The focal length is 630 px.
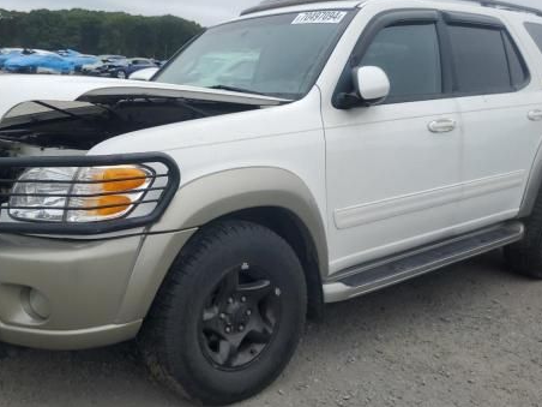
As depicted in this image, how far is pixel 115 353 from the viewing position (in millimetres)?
3289

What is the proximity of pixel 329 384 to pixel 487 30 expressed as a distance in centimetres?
262

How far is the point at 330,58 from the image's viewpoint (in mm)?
3148

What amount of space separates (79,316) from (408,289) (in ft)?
8.81

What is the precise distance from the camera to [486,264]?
5121 mm

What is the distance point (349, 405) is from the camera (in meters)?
2.93

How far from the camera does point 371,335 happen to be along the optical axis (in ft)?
12.0

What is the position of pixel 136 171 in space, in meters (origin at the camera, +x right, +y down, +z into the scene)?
(-0.51, -0.12, 2.36)

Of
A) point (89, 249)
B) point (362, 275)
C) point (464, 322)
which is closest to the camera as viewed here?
point (89, 249)

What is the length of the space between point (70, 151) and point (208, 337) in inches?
39.5

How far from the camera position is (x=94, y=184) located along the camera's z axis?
7.57 ft

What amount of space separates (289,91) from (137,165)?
41.9 inches

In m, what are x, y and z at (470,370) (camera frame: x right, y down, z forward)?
(1.02, 0.86, 3.30)

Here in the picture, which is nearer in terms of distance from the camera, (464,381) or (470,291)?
(464,381)

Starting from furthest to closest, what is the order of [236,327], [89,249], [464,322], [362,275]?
1. [464,322]
2. [362,275]
3. [236,327]
4. [89,249]

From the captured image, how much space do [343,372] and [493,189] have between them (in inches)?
65.1

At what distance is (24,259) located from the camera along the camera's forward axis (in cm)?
228

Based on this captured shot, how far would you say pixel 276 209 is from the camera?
114 inches

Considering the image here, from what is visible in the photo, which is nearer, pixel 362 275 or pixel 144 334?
pixel 144 334

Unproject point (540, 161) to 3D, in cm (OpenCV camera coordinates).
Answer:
(185, -29, 441)

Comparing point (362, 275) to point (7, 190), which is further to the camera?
point (362, 275)

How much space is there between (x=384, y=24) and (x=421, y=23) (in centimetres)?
41

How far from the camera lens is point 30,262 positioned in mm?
2271
